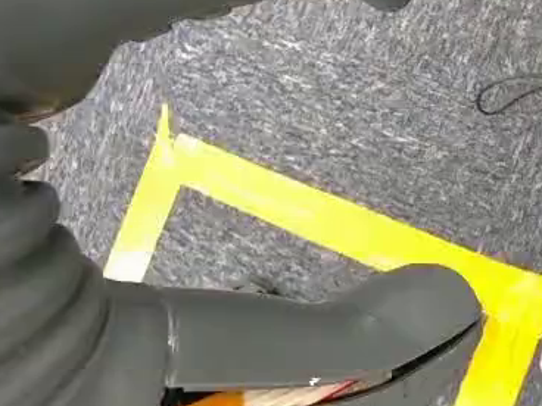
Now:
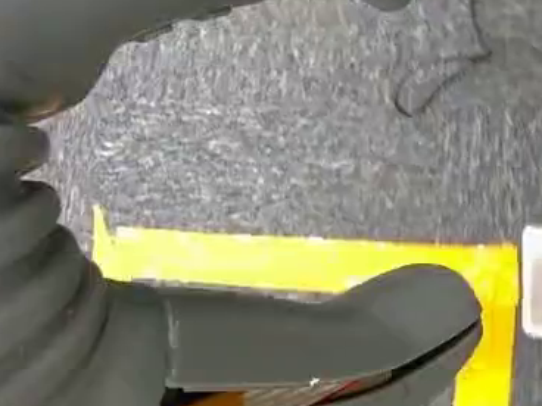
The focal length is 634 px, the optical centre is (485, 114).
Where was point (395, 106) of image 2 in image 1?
[475, 98]
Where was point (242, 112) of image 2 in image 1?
[322, 56]
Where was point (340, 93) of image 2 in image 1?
[424, 67]
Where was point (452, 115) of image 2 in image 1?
[531, 126]
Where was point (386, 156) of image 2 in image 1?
[453, 147]
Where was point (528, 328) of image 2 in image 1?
out of view
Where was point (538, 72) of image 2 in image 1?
out of view
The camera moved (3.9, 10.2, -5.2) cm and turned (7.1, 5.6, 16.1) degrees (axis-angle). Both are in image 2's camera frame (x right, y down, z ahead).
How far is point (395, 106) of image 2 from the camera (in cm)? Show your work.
Same point in image 1: (475, 98)
Lens distortion: small
Without the rotation = (475, 98) rotated by (-7.1, -5.6, -16.1) degrees = (420, 188)
Shift in y = 188 − 106 = 82 px
Pixels from centre = 188 − 114 = 74 px
Depth = (focal length × move down − pixels from centre × move ahead) / shift = (634 × 10.2 − 74 × (-5.2)) / 82 = (6466.8 − (-384.8)) / 82 = 6851.6 / 82 = 83.6 cm
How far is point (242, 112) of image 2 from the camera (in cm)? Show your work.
Same point in image 1: (322, 56)
Lens distortion: small
Without the rotation = (322, 56) rotated by (-7.1, -5.6, -16.1) degrees = (256, 191)
Shift in y = 191 − 112 = 79 px
Pixels from centre = 191 − 114 = 77 px
Depth = (focal length × move down − pixels from centre × move ahead) / shift = (634 × 10.2 − 77 × (-5.2)) / 79 = (6466.8 − (-400.4)) / 79 = 6867.2 / 79 = 86.9 cm
